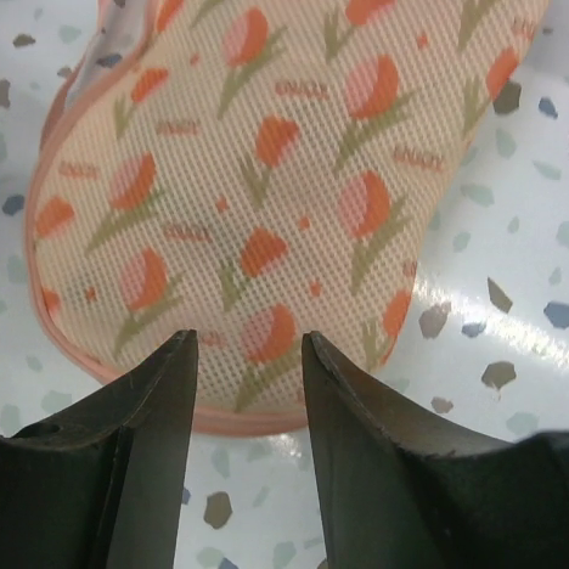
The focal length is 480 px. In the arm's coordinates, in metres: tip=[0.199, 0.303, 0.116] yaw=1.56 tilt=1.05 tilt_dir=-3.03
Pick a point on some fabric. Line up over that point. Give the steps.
Fabric: pixel (240, 186)
Where the gripper would land: (272, 347)
Gap right in the image ≈ -0.015 m
Gap up in the image ≈ 0.071 m
Image right, in the arm's axes = (cos(yaw), sin(yaw)) = (cos(1.56), sin(1.56)) = (0.011, 1.000)
Image up, in the arm's axes = (-sin(yaw), cos(yaw)) = (-1.000, 0.011)
Move = gap right × image right + gap up × image up = -0.015 × (0.011, 1.000) + 0.071 × (-1.000, 0.011) = (-0.071, -0.014) m
Goal = tip + move = (0.199, 0.303) + (-0.071, -0.014) = (0.128, 0.289) m
Distance to move = √((-0.071)² + (-0.014)²) = 0.072 m
Already lined up (within 0.02 m)? 0.072 ≥ 0.02, so no
